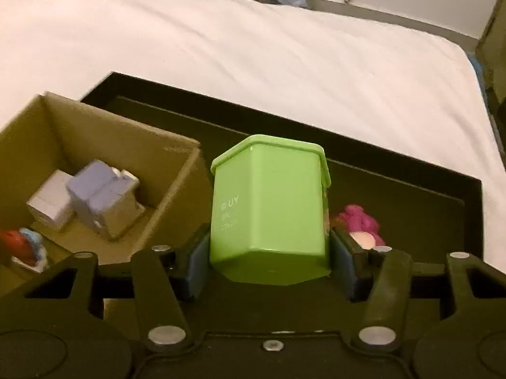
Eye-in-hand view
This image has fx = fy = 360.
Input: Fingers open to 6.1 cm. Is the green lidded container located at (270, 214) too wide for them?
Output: No.
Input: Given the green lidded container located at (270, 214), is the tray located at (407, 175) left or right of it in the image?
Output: Right.
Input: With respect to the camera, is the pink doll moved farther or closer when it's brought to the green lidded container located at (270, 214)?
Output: Closer.
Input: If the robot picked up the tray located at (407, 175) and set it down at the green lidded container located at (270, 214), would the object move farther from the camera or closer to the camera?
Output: Closer.
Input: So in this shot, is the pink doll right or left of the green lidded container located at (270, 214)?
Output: Right.
